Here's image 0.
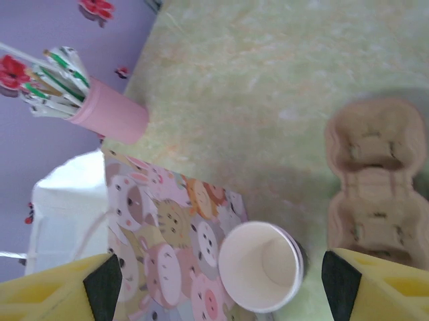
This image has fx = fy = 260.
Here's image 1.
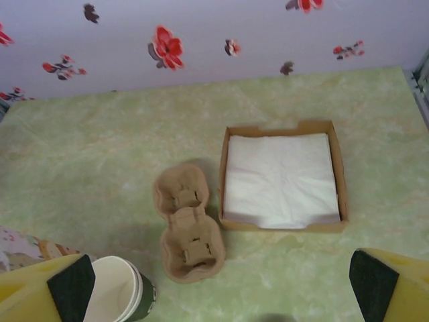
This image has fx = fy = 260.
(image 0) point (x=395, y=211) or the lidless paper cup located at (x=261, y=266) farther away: the lidless paper cup located at (x=261, y=266)
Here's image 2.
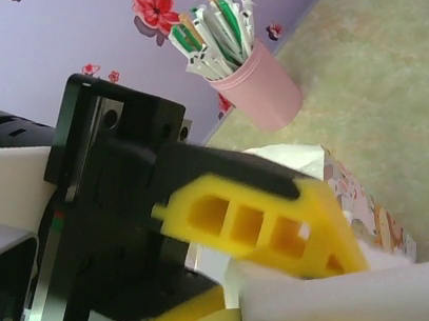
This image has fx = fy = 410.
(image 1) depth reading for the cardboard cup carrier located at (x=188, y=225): 45.1 cm
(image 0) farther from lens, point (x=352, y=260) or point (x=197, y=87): point (x=197, y=87)
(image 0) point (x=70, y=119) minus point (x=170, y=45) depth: -14.9 cm
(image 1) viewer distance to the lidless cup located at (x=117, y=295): 43.2 cm
